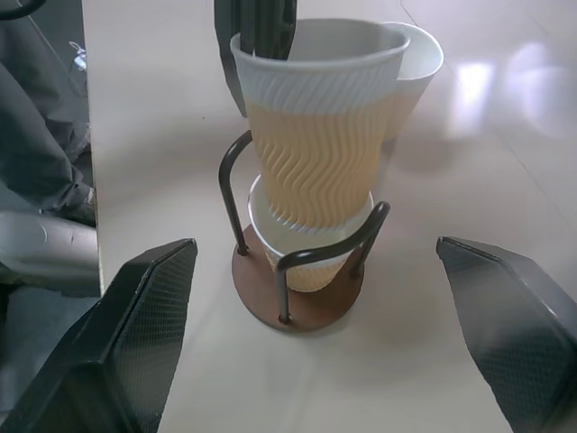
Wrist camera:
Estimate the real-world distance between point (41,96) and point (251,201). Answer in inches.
about 42.5 in
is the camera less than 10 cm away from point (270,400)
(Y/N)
N
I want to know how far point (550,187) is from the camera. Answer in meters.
about 0.322 m
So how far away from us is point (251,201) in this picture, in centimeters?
about 20.5 cm
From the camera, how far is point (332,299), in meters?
about 0.261 m
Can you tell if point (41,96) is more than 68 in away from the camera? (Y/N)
N
